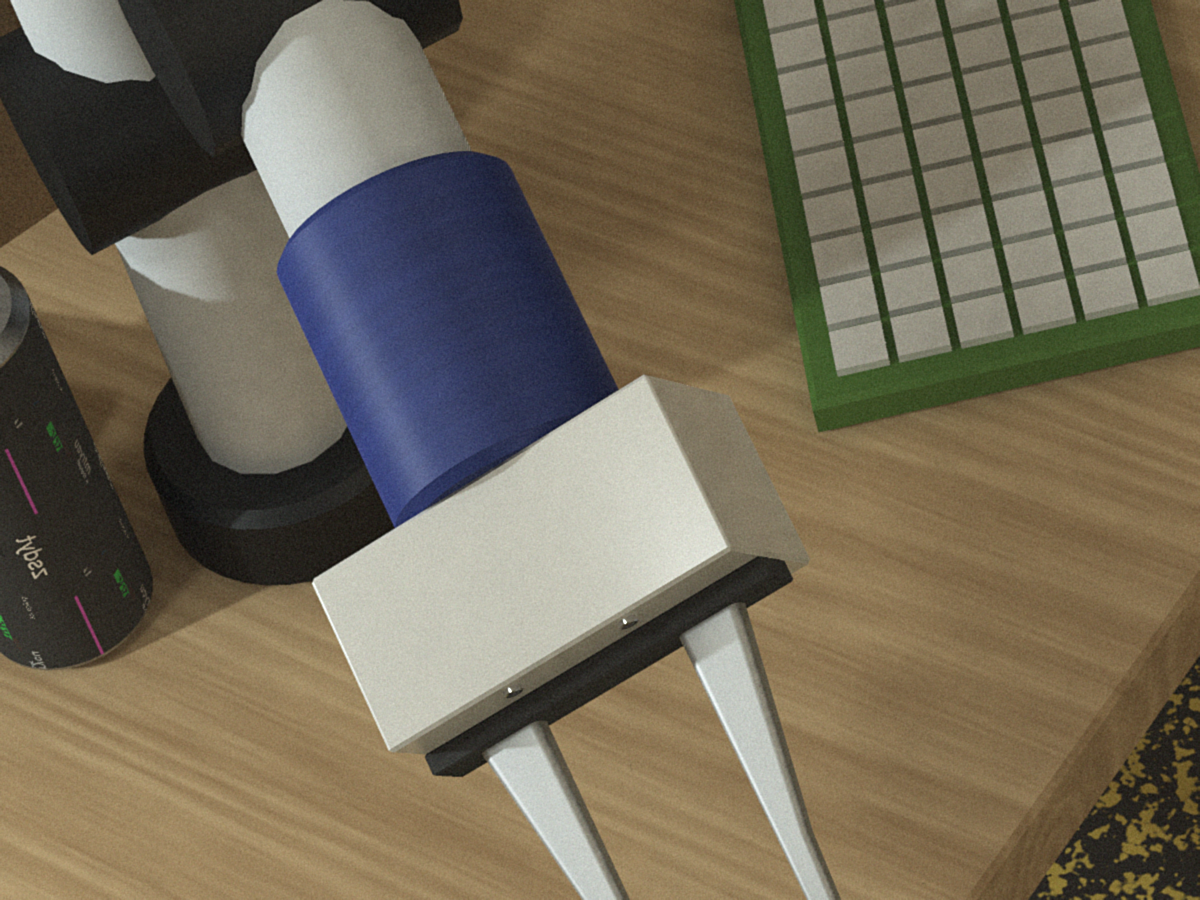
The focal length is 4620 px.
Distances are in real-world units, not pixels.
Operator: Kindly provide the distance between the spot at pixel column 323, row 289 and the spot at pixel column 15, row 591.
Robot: 0.28 m
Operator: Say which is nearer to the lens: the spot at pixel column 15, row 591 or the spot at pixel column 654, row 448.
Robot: the spot at pixel column 654, row 448
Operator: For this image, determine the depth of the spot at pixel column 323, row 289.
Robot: 1.12 m
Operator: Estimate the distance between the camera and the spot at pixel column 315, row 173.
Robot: 1.13 m
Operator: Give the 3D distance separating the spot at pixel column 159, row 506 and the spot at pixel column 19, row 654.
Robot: 0.07 m
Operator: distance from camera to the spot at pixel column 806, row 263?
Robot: 1.42 m
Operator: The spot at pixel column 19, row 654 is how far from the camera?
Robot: 1.39 m
